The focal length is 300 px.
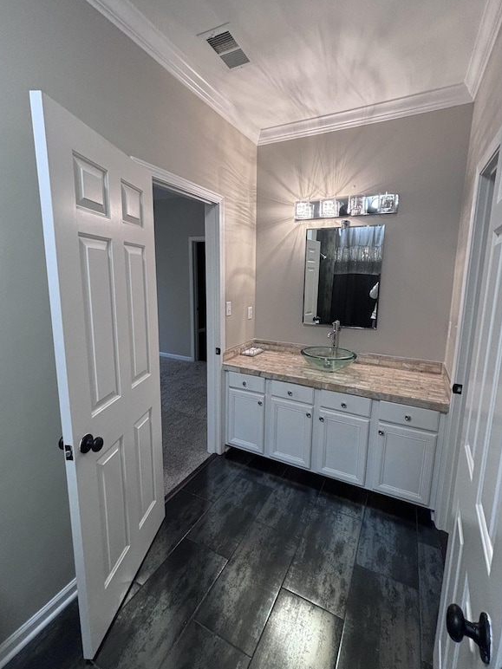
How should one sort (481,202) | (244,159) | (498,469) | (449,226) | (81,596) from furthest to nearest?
(244,159), (449,226), (481,202), (81,596), (498,469)

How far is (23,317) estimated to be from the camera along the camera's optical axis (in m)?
1.21

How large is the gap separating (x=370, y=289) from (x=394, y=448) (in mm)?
1207

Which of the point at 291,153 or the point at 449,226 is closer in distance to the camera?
the point at 449,226

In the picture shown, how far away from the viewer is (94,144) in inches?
44.9

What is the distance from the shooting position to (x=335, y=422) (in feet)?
7.11

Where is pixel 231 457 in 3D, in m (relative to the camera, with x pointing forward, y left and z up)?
(2.66, 0.16, -1.06)

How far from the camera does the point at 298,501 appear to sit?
7.06 ft

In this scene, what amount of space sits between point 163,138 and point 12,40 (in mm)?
774

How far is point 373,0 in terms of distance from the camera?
1.32m

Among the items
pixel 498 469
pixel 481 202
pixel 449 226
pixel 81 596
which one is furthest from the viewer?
pixel 449 226

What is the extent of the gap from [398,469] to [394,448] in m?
0.14

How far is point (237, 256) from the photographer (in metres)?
2.58

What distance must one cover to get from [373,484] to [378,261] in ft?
5.44

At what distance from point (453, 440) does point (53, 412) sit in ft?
6.99

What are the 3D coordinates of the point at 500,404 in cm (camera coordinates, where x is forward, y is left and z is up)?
(62, -52, -14)

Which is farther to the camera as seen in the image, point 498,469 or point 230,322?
point 230,322

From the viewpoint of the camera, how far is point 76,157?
106cm

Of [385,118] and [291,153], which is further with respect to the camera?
[291,153]

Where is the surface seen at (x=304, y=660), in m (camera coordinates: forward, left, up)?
(1.28, -0.22, -1.33)

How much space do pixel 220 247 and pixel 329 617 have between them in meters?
2.25

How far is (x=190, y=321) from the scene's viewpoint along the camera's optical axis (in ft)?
17.5

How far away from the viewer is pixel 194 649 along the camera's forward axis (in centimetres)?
131
